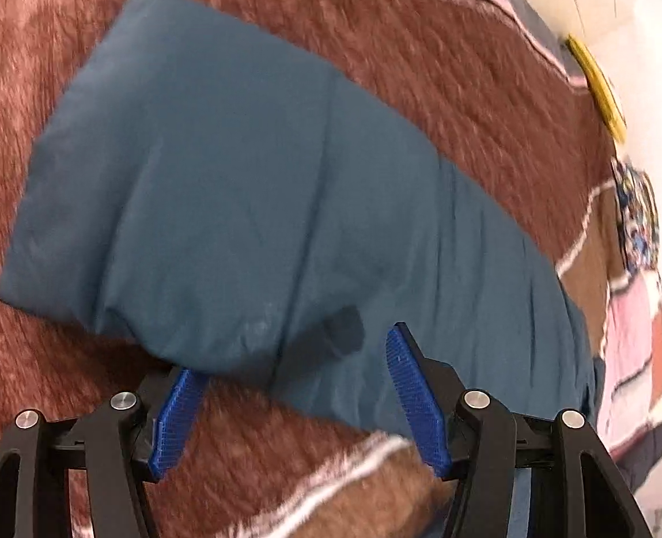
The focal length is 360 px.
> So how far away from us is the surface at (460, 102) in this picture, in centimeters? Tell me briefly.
The surface at (460, 102) sits about 25.8 centimeters away.
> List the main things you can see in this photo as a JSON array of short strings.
["gripper fingers", "folded cloth", "fuzzy blanket", "yellow object", "multicolored patterned fabric"]
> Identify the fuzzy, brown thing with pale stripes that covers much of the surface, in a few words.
A plush blanket
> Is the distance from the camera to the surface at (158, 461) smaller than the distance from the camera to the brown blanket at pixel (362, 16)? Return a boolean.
true
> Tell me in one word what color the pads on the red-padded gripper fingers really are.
Blue
